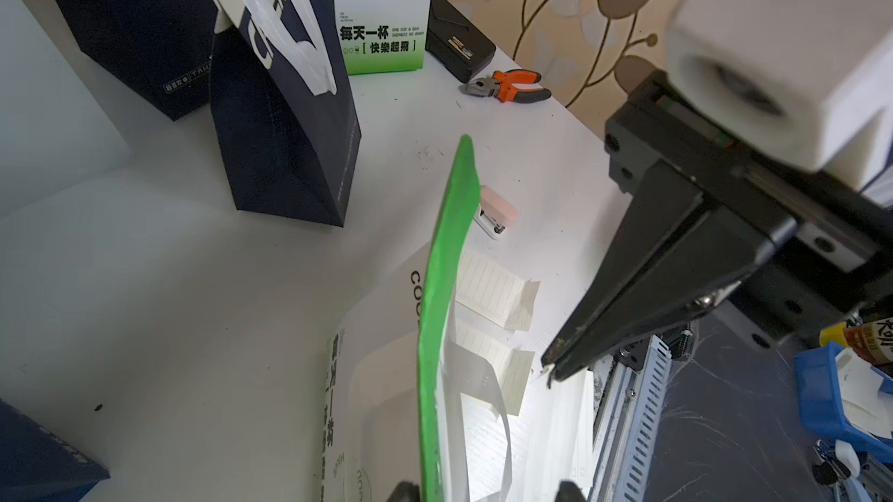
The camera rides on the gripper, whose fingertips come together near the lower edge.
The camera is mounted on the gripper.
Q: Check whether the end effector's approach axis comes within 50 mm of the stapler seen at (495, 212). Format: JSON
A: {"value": true}
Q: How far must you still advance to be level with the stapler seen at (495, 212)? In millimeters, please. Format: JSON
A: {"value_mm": 402}
